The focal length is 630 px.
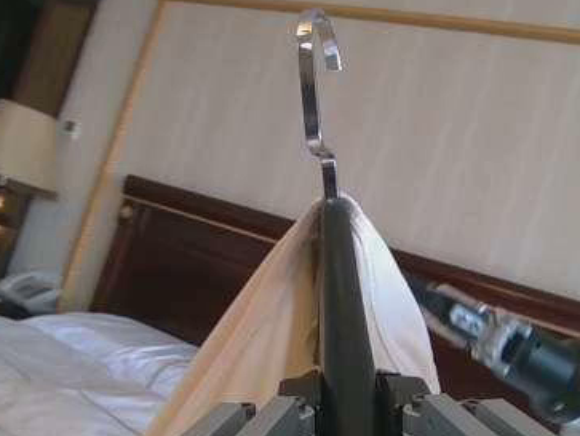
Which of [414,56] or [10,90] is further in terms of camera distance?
[10,90]

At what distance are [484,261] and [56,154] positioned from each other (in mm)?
1770

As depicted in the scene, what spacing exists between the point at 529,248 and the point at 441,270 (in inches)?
10.43

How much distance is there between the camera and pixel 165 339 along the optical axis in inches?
85.00

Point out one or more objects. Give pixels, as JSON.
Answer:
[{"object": "hanger", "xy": [310, 95]}]

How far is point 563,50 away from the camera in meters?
1.926

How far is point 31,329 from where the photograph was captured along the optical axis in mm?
1802

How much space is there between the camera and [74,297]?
101.54 inches

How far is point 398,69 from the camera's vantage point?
2158mm

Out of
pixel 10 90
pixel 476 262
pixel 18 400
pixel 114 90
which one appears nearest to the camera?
pixel 18 400

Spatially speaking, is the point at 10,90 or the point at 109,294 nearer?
the point at 109,294

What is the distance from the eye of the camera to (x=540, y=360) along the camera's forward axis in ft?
1.491

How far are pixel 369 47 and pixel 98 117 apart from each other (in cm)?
124.3

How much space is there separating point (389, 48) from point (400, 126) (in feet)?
0.971

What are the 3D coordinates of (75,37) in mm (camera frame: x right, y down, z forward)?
(-966, -815, 2923)

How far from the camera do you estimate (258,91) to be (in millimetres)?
2401

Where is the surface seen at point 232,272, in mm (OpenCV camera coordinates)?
(-199, 193, 2219)

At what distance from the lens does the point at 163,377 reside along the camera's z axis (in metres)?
1.784
